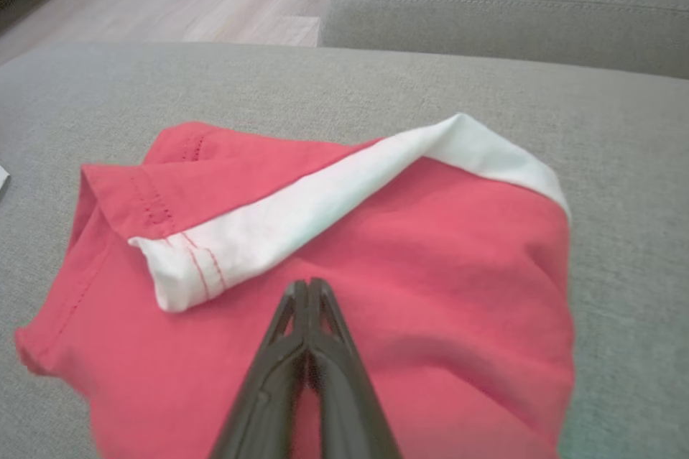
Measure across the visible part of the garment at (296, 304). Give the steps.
True size ≈ 16.7 cm
Edge pixels: (43, 308), (566, 301)
Apparent size = √((566 - 43)² + (308 - 301)²) = 523 px
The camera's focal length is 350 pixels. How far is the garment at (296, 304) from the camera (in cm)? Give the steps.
Depth = focal length · true size / apparent size = 350 · 16.7 / 523 = 11.2 cm
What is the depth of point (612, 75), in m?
0.220
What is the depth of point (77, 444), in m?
0.148
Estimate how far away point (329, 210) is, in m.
0.116
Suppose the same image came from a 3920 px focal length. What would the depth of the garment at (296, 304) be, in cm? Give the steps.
Depth = focal length · true size / apparent size = 3920 · 16.7 / 523 = 125.2 cm
